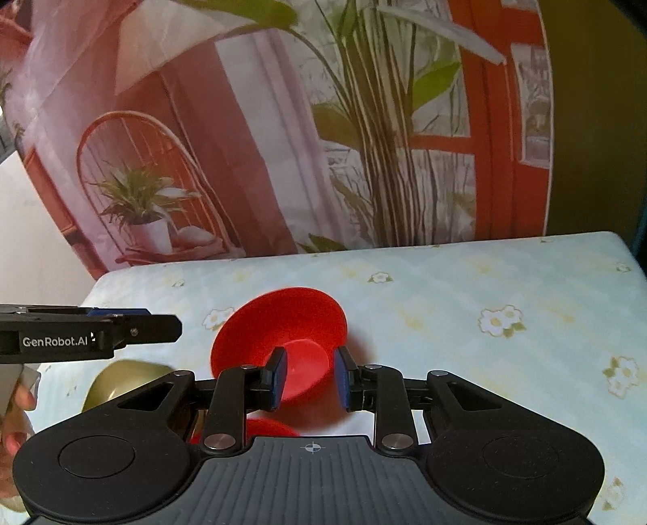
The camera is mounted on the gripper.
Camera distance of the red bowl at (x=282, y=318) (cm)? approximately 28.5cm
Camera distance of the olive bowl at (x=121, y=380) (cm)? approximately 25.5cm
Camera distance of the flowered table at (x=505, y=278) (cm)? approximately 26.8cm
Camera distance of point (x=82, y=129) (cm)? approximately 43.4cm
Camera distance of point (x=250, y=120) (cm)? approximately 36.1cm
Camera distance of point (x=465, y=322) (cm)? approximately 24.6cm
